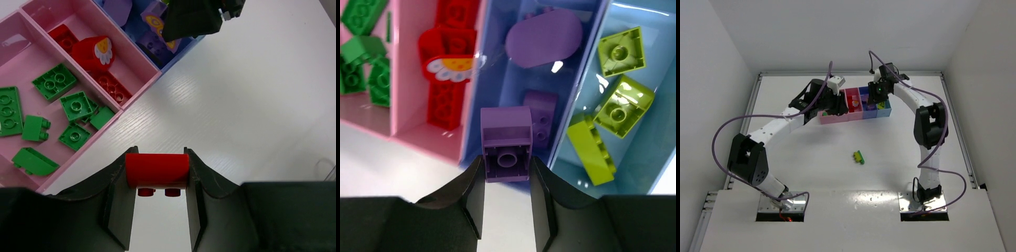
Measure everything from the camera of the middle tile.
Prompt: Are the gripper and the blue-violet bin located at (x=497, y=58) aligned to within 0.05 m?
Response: yes

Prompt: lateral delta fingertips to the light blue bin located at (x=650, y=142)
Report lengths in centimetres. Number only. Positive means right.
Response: +11.3

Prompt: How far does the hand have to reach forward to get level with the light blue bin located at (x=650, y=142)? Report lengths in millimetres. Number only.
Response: 16

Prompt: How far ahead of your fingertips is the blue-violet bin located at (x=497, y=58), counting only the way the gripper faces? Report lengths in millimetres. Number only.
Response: 85

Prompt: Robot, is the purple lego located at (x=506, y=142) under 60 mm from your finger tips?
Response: yes

